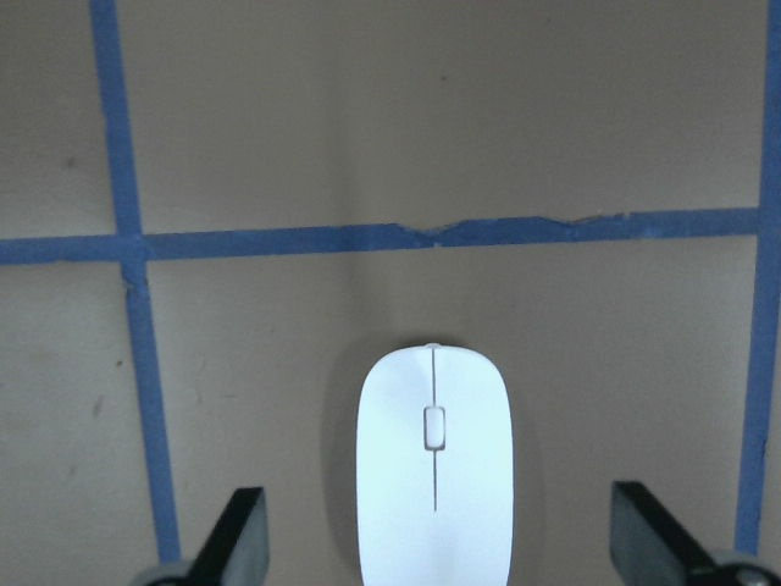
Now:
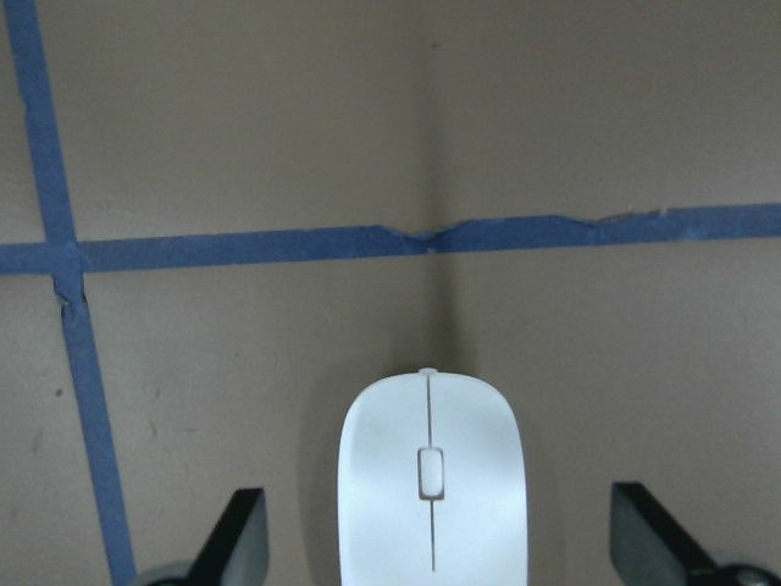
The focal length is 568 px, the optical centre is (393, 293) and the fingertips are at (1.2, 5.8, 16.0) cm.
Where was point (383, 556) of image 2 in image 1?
[393, 497]
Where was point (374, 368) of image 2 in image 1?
[387, 343]
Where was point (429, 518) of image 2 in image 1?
[432, 465]
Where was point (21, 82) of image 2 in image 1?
[103, 101]
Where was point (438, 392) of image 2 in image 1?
[441, 361]
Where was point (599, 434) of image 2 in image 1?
[575, 401]
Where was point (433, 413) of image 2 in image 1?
[437, 378]
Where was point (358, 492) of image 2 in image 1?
[372, 445]
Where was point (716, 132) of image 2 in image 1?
[669, 150]
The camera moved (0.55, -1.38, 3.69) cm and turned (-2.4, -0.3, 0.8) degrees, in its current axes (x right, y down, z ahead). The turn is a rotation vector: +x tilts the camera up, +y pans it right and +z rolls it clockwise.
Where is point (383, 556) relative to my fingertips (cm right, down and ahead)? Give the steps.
Match in image 1: (393, 497)
Lens distortion: small
With the camera's turn undone = (393, 497) rotated by (2.4, 0.3, -0.8) degrees = (399, 470)
Disparity in y = 470 − 556 = -86 px
Pixels from centre = 470 − 293 = 177 px
Depth = (focal length × move down − pixels from centre × move ahead) / disparity = (568 × (-1.38) − 177 × 3.69) / (-86) = (-783.84 − 653.13) / (-86) = -1436.97 / (-86) = 16.7 cm
Right of the camera = (x − centre x) × depth / focal length = (383 − 393) × 16.7 / 568 = -0.3 cm
Down from the camera = (y − centre y) × depth / focal length = (556 − 293) × 16.7 / 568 = 7.7 cm
Offset = (right, down, depth) − fingertips = (-0.3, 7.7, 16.7) − (1.2, 5.8, 16.0) = (-1.5, 1.9, 0.7) cm
Between the fingers? no
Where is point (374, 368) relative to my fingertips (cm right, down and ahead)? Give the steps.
Match in image 1: (387, 343)
Lens distortion: small
With the camera's turn undone = (387, 343) rotated by (2.4, 0.3, -0.8) degrees = (391, 319)
Disparity in y = 319 − 368 = -49 px
Pixels from centre = 319 − 293 = 26 px
Depth = (focal length × move down − pixels from centre × move ahead) / disparity = (568 × (-1.38) − 26 × 3.69) / (-49) = (-783.84 − 95.94) / (-49) = -879.78 / (-49) = 18.0 cm
Right of the camera = (x − centre x) × depth / focal length = (374 − 393) × 18.0 / 568 = -0.6 cm
Down from the camera = (y − centre y) × depth / focal length = (368 − 293) × 18.0 / 568 = 2.4 cm
Offset = (right, down, depth) − fingertips = (-0.6, 2.4, 18.0) − (1.2, 5.8, 16.0) = (-1.8, -3.4, 2.0) cm
Between the fingers? no
